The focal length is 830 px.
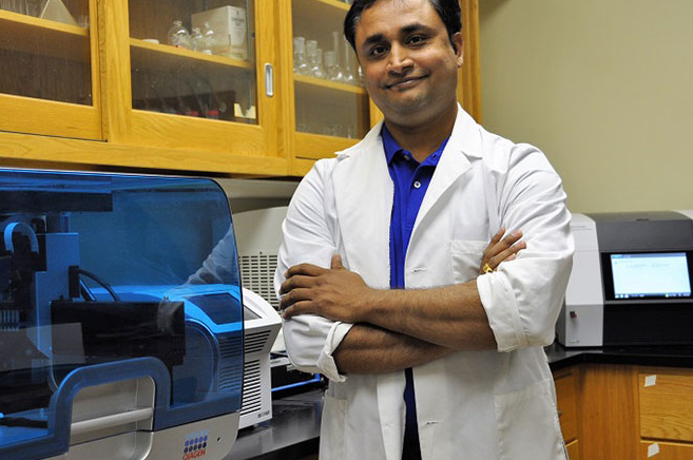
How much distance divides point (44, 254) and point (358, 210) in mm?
685

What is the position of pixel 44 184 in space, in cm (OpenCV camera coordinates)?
(-40, -6, 110)

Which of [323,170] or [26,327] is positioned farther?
[323,170]

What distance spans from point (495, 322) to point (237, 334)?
0.43 meters

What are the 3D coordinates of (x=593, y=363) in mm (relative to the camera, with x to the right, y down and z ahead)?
(756, 409, 2532)

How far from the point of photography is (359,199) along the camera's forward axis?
5.35 feet

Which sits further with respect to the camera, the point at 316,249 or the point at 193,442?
the point at 316,249

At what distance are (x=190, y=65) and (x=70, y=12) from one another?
0.39 meters

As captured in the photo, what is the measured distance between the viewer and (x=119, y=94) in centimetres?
183

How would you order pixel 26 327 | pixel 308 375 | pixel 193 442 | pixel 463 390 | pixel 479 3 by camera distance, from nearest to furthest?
pixel 26 327 < pixel 193 442 < pixel 463 390 < pixel 308 375 < pixel 479 3

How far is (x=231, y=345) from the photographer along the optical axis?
133cm

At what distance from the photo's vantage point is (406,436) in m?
1.54

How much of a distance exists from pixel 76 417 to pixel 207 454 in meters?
0.27

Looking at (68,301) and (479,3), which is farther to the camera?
(479,3)

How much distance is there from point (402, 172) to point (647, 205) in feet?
5.68

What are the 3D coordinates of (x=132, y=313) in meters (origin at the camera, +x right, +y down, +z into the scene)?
(-0.30, 0.12, 1.17)

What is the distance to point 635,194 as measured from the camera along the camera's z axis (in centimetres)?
310

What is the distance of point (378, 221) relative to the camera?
5.23ft

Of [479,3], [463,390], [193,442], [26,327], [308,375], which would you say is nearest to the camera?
[26,327]

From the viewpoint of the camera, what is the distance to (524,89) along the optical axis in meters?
3.36

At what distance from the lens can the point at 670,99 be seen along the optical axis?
3019 millimetres

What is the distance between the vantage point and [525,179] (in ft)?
5.04

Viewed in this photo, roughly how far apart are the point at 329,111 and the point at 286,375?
2.86 ft
